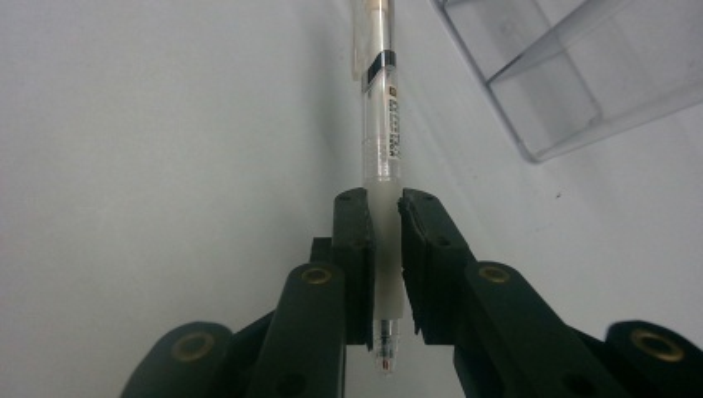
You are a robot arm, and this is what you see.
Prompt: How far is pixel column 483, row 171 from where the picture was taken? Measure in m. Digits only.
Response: 0.153

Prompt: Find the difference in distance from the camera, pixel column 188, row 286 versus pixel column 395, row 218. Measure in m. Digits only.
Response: 0.024

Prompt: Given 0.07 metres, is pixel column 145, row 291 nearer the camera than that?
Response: no

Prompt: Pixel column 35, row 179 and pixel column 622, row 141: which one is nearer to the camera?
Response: pixel column 35, row 179

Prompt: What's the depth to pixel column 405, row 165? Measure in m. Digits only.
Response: 0.143

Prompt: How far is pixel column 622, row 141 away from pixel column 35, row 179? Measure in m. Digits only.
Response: 0.244

